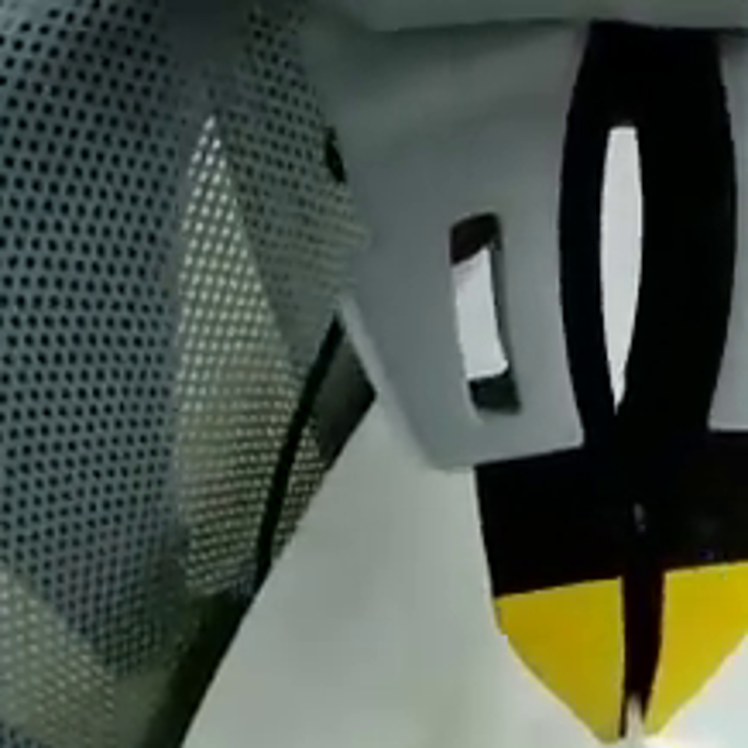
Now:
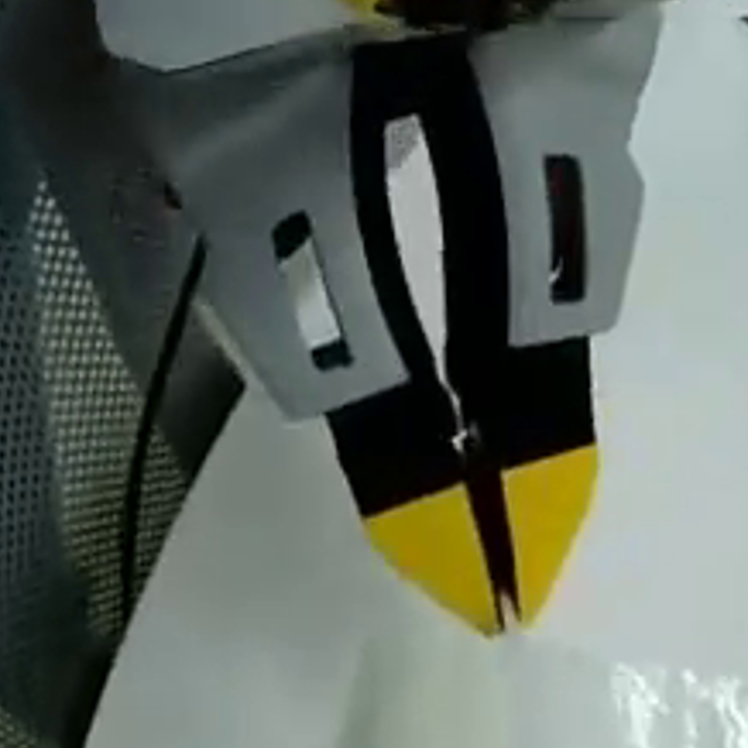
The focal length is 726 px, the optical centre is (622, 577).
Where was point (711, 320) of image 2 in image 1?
out of view
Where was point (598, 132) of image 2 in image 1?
out of view
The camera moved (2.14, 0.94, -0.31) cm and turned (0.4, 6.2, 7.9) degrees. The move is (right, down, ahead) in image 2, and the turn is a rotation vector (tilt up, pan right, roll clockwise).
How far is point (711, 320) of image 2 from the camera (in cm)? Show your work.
Match in image 1: out of view, so can't triangulate
Estimated depth ≈ 34.1 cm
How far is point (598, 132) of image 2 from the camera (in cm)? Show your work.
Match in image 1: out of view, so can't triangulate
Estimated depth ≈ 10.3 cm
